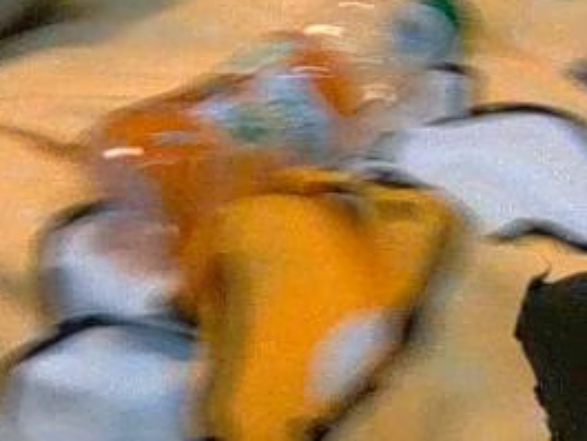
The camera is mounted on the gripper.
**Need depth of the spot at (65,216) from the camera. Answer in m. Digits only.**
0.321

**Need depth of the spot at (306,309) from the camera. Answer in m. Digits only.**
0.268

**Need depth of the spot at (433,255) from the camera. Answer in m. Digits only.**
0.266

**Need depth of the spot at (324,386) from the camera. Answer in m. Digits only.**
0.258

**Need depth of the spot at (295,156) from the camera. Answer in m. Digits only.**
0.312

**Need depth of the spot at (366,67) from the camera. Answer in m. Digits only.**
0.356

